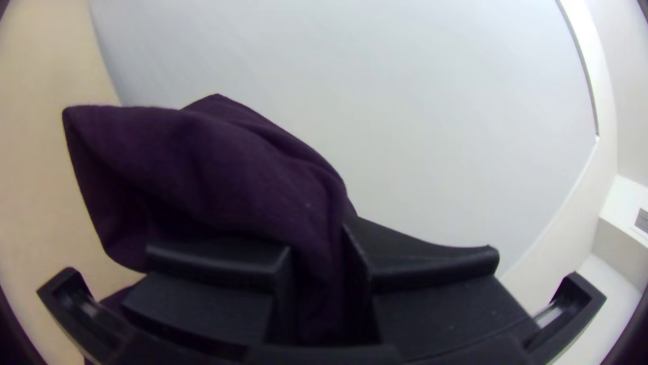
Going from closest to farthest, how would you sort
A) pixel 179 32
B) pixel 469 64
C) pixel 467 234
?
pixel 179 32, pixel 469 64, pixel 467 234

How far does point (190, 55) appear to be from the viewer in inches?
13.87

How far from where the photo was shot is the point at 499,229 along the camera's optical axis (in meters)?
0.47

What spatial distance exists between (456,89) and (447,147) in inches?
4.60

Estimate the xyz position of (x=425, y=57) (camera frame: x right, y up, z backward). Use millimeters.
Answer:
(189, 184, -379)

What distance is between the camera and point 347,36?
1.202 feet

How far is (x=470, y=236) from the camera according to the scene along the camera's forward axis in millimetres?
466

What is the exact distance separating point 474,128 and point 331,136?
30.4cm

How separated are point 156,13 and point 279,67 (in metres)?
0.32

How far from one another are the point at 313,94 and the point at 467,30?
1.163ft

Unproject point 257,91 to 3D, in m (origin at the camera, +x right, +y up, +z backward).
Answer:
(-0.115, 0.109, -0.377)

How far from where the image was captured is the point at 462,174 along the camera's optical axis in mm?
430

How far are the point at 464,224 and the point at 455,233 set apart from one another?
3.0 centimetres

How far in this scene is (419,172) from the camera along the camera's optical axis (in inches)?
16.63

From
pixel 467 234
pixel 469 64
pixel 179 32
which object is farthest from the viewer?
pixel 467 234

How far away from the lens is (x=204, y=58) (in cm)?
35.6

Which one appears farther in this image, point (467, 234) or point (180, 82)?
point (467, 234)

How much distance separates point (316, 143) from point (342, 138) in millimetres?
45

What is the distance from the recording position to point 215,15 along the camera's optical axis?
34.0cm

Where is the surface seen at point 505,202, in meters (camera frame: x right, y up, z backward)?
(0.464, -0.122, -0.454)

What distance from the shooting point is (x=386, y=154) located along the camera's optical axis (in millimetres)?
412

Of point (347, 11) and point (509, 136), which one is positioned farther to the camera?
point (509, 136)

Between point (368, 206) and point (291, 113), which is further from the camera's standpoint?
point (368, 206)
